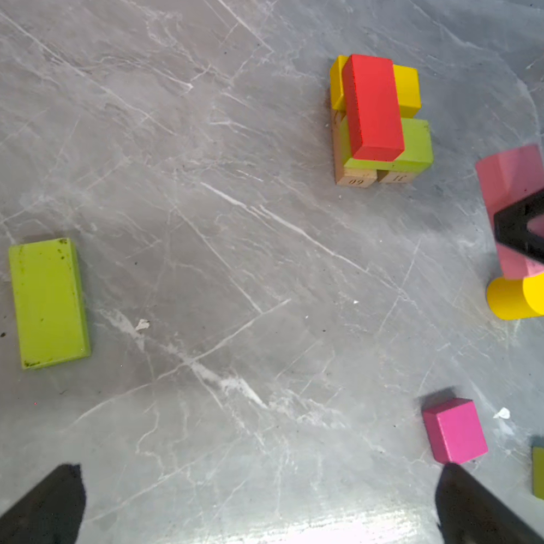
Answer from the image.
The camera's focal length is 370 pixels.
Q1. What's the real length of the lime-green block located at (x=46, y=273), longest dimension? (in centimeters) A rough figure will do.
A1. 6 cm

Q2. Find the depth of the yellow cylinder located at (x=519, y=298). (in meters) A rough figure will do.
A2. 0.25 m

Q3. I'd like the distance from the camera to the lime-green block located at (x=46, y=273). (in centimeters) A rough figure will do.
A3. 19 cm

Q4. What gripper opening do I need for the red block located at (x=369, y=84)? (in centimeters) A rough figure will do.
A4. 3 cm

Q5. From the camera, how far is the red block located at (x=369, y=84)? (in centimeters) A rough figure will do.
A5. 23 cm

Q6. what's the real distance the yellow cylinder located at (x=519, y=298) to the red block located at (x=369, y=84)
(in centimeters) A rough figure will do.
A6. 17 cm

